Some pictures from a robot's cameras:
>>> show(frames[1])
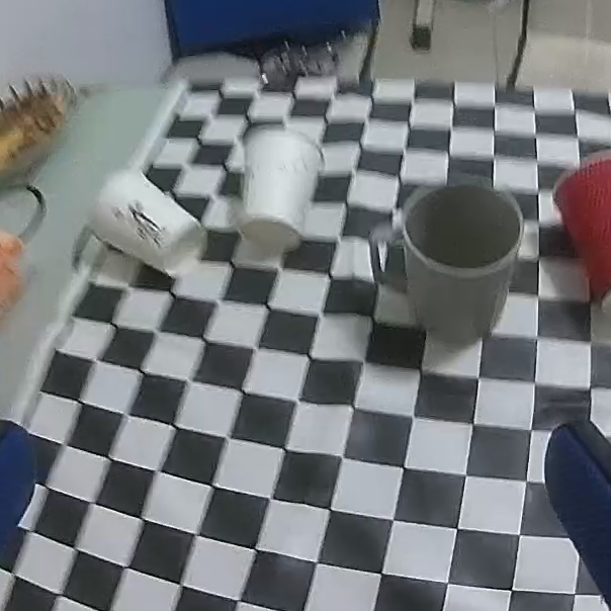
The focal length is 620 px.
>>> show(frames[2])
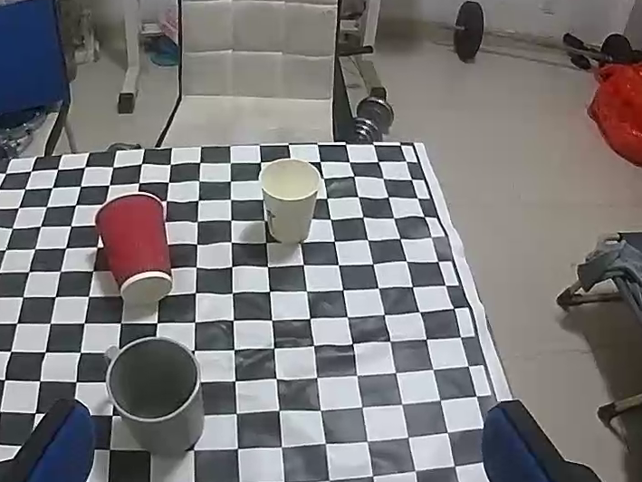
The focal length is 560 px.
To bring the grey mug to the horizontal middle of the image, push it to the right.
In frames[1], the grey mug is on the right.
